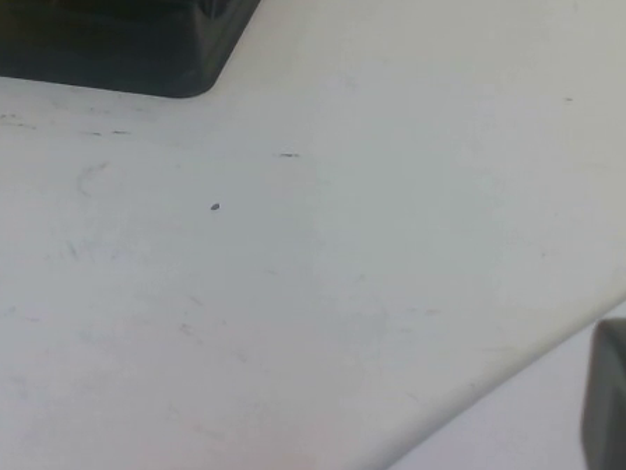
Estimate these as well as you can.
pixel <90, 314> depth from viewpoint:
11.8 inches
the white printed sheet at <549, 458> depth estimate:
10.0 inches
pixel <94, 396> depth:
10.8 inches
pixel <507, 314> distance from lens:
11.8 inches
closer: pixel <597, 123> or pixel <468, 241>:
Pixel <468, 241>
pixel <31, 344> z-depth:
11.5 inches
pixel <165, 133> range from camera:
15.1 inches
pixel <165, 133> to the white printed sheet at <549, 458> dist:
8.7 inches
